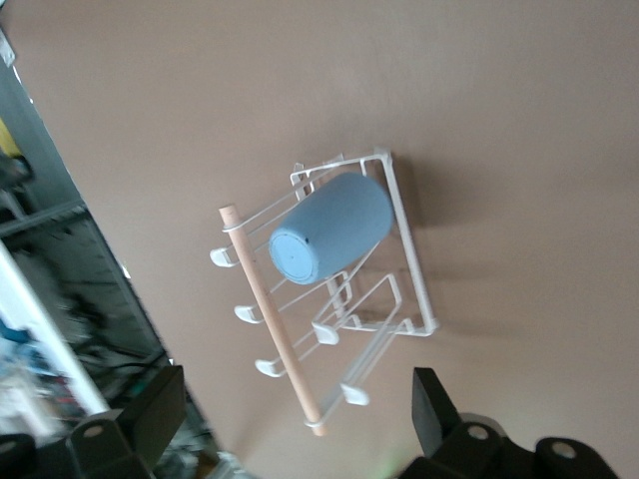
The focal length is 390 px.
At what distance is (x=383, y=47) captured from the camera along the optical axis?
0.358m

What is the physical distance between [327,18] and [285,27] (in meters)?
0.054

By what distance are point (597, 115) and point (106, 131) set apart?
0.716 metres

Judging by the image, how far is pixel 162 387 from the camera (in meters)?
0.130

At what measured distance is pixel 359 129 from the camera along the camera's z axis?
1.346 feet

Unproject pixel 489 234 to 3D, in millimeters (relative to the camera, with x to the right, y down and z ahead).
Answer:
(166, -10, 384)

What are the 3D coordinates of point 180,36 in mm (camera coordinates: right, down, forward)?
(-181, -264, 489)

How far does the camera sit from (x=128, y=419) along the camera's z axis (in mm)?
115

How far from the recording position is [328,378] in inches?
25.79

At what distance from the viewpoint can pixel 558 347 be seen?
1.306 ft

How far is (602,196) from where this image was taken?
316 millimetres

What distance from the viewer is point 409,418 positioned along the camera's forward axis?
58.4 cm

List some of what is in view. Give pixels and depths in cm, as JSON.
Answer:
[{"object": "cup holder", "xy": [399, 199], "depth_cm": 41.6}, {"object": "rod", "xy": [269, 315], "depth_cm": 34.7}]

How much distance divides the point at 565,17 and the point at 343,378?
350 mm

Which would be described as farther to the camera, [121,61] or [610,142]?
[121,61]

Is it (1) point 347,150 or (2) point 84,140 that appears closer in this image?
(1) point 347,150

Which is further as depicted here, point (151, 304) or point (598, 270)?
point (151, 304)

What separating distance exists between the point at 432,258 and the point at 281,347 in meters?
0.196
